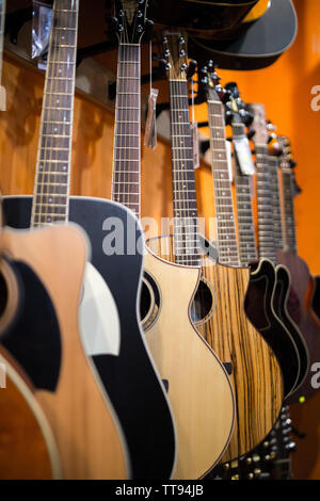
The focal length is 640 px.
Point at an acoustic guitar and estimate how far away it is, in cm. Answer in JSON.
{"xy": [176, 299], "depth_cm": 137.2}
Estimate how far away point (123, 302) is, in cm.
119.0
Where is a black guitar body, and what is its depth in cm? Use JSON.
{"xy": [271, 321], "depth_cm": 173.2}
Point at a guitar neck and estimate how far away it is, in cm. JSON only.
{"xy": [184, 178], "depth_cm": 157.5}
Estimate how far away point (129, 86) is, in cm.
145.7
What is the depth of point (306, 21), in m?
2.326
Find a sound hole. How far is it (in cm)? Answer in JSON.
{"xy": [148, 301], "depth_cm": 139.7}
